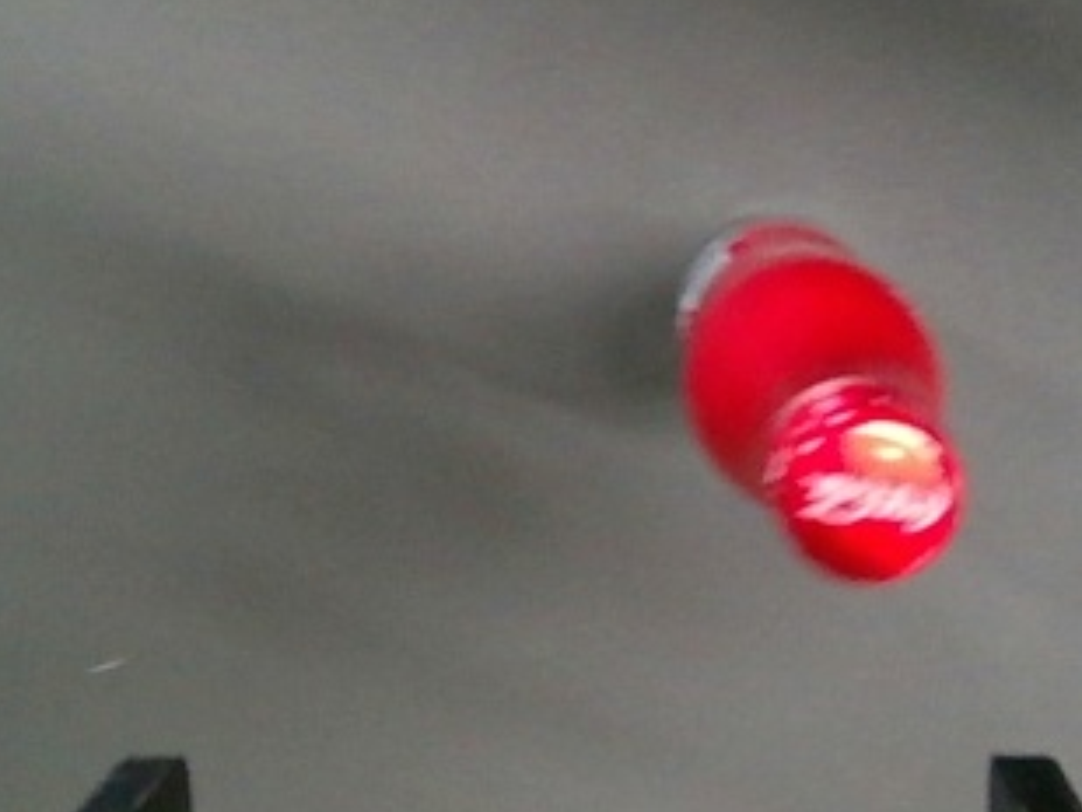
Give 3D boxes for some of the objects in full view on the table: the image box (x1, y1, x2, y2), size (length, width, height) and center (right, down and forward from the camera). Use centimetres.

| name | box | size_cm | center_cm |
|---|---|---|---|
| red bottle | [679, 220, 963, 581] | [4.4, 3.8, 18.0] | [5.0, -1.4, 27.9] |

